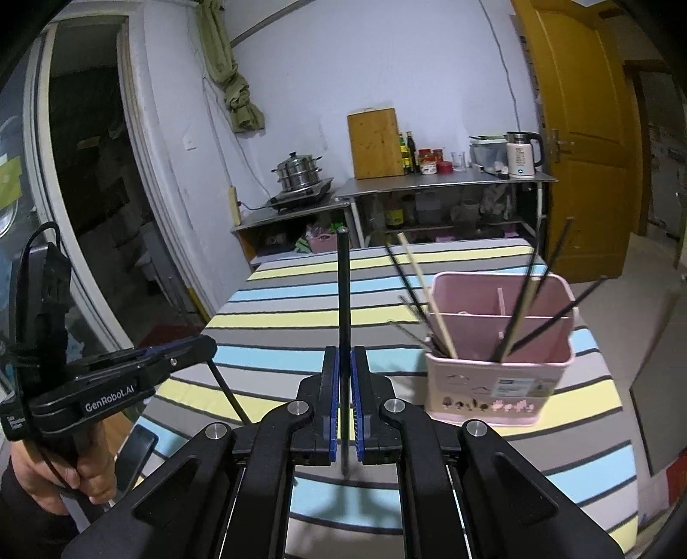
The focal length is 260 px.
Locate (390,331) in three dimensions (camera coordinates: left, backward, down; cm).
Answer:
(-7.6, -40.7, 6.7)

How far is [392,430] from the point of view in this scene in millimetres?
71

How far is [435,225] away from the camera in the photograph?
1485 millimetres

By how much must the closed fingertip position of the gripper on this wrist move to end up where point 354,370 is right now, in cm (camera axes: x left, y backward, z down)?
(-0.4, 2.7, -0.4)

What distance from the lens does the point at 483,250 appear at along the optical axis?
21.79 inches

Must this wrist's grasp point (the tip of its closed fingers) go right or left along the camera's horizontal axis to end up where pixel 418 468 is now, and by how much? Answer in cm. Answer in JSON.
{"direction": "right", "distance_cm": 1.8}

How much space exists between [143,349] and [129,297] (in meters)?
3.575

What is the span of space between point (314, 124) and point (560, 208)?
61.50 inches

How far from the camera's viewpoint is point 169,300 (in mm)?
2043

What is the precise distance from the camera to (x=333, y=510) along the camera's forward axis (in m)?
0.196

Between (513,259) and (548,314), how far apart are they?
1.079ft

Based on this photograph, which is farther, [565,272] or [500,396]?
[565,272]

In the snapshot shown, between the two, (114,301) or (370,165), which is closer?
(370,165)

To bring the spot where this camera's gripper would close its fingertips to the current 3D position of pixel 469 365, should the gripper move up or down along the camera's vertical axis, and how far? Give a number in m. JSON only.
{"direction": "down", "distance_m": 0.028}

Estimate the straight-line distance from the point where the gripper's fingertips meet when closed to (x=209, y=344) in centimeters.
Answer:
10.7

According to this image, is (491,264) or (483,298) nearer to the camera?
(483,298)

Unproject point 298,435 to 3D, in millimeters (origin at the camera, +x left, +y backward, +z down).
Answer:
(13, -70, 44)

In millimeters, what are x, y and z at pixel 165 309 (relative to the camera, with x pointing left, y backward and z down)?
(1815, -2291, 221)

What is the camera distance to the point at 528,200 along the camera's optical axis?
1.207m

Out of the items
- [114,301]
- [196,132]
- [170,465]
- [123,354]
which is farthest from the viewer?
[114,301]

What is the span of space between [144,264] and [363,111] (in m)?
2.373

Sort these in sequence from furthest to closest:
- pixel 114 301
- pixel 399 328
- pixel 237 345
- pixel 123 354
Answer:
pixel 114 301
pixel 237 345
pixel 399 328
pixel 123 354

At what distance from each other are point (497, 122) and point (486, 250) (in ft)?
4.120

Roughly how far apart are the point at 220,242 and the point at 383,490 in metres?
1.438

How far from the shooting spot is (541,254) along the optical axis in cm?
125.5

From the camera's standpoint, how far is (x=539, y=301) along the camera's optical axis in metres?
0.221

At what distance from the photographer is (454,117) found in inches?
48.21
